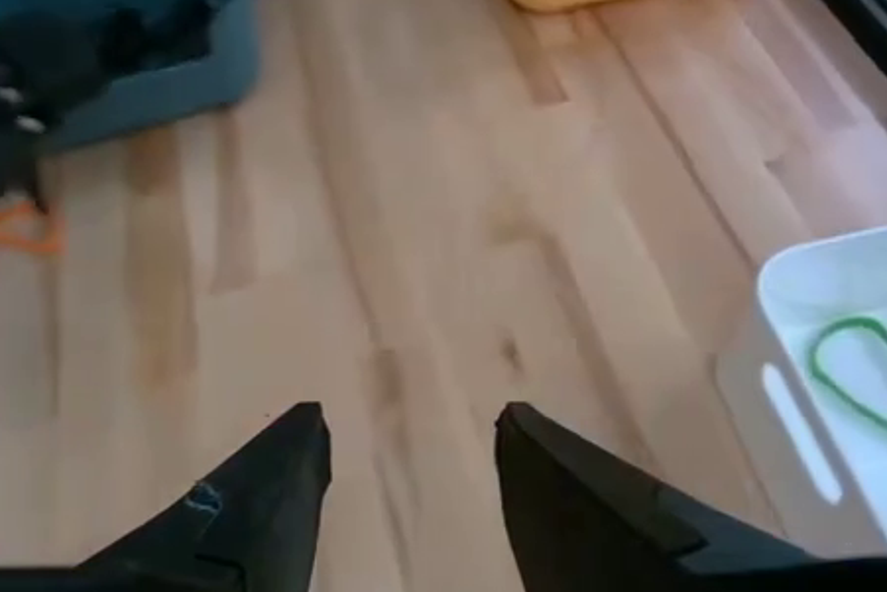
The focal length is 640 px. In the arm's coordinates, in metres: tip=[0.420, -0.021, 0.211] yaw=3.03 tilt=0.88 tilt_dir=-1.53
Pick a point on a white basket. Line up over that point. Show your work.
White basket: pixel (886, 274)
Where the gripper would land: (465, 589)
Error right in the image: about 0.202 m
Error up in the image: about 0.126 m
Image right, in the arm's axes = (cos(yaw), sin(yaw)) = (cos(3.03), sin(3.03)) = (-0.994, 0.111)
Image up, in the arm's axes = (-sin(yaw), cos(yaw)) = (-0.111, -0.994)
Move = error right * image right + error up * image up = 0.202 * (-0.994, 0.111) + 0.126 * (-0.111, -0.994) = (-0.215, -0.103) m
New position = tip + move = (0.420, -0.021) + (-0.215, -0.103) = (0.205, -0.124) m
Distance to move = sqrt((-0.215)^2 + (-0.103)^2) = 0.238 m
Lined up before moving (within 0.02 m)? 0.238 >= 0.02, so no
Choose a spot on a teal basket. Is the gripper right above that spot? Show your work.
Teal basket: pixel (160, 95)
Where the gripper would land: (465, 589)
Error right in the image: about -0.180 m
Error up in the image: about 0.307 m
Image right, in the arm's axes = (cos(yaw), sin(yaw)) = (cos(3.03), sin(3.03)) = (-0.994, 0.111)
Image up, in the arm's axes = (-sin(yaw), cos(yaw)) = (-0.111, -0.994)
Move = error right * image right + error up * image up = -0.180 * (-0.994, 0.111) + 0.307 * (-0.111, -0.994) = (0.145, -0.325) m
New position = tip + move = (0.420, -0.021) + (0.145, -0.325) = (0.565, -0.346) m
Distance to move = sqrt(0.145^2 + (-0.325)^2) = 0.356 m
Lined up (within 0.02 m)? 0.356 >= 0.02, so no
